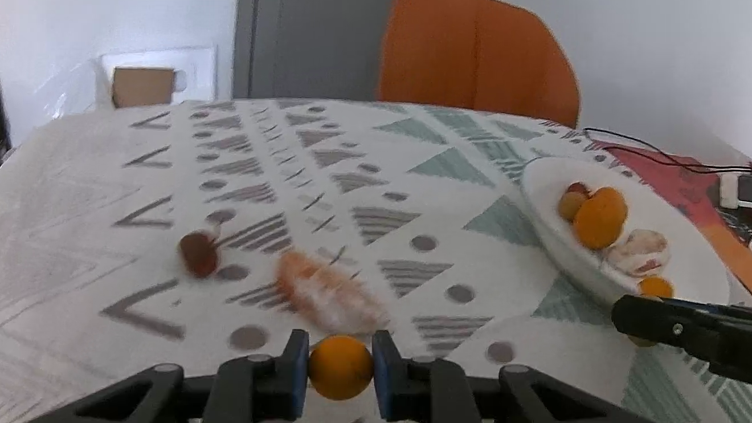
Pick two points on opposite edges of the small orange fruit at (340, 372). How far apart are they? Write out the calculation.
Physical size ≈ 2.1 cm
Edge pixels: (340, 335), (340, 401)
Size in pixels = 401 − 335 = 66 px
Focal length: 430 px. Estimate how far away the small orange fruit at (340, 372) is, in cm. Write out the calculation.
Distance = focal length × physical size / size in pixels = 430 × 2.1 / 66 = 13.7 cm
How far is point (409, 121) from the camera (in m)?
0.458
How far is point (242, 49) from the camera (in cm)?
147.8
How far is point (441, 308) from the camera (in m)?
0.236
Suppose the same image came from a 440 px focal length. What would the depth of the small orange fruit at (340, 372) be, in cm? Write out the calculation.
Distance = focal length × physical size / size in pixels = 440 × 2.1 / 66 = 14.0 cm
